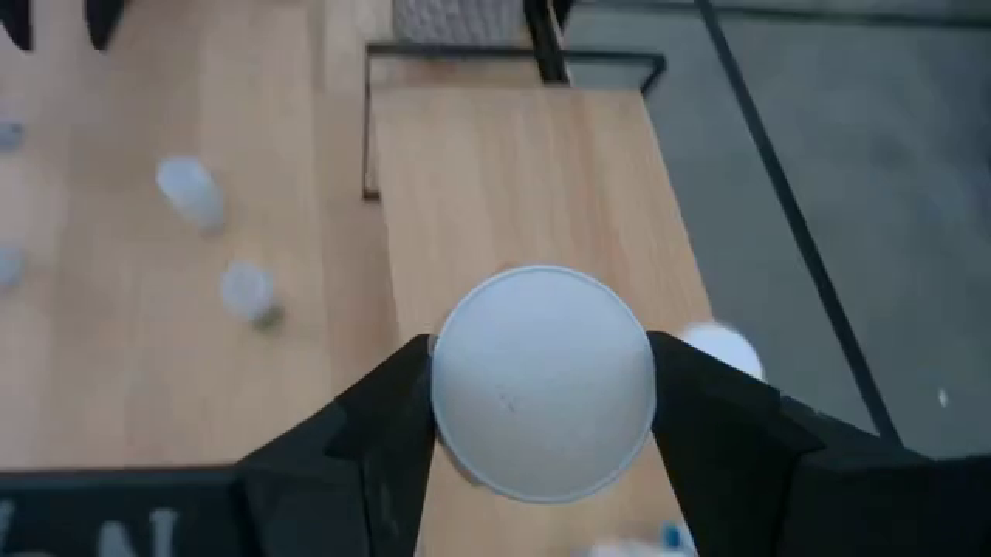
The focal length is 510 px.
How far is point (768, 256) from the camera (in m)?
1.504
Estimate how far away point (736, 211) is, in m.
1.536
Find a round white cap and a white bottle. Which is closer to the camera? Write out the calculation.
Round white cap: pixel (709, 338), depth ≈ 23.0 cm
White bottle: pixel (188, 186), depth ≈ 35.5 cm
Comparison: 23.0 < 35.5
Closer: round white cap
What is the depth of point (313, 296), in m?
0.409
